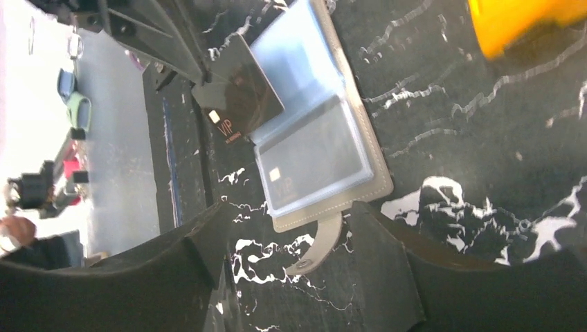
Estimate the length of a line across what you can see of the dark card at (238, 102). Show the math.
Physical size ≈ 5.3 cm
Opposite edges: (214, 60), (254, 129)
Size in the image = √((254 - 214)² + (129 - 60)²) = 80 px
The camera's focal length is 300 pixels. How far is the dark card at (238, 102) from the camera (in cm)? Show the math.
Distance from the camera = focal length × physical size / size in the image = 300 × 5.3 / 80 = 19.9 cm
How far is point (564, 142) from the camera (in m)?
0.12
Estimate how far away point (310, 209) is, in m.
0.21
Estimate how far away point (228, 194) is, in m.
0.30
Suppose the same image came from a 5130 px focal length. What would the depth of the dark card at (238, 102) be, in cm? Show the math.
Distance from the camera = focal length × physical size / size in the image = 5130 × 5.3 / 80 = 339.9 cm
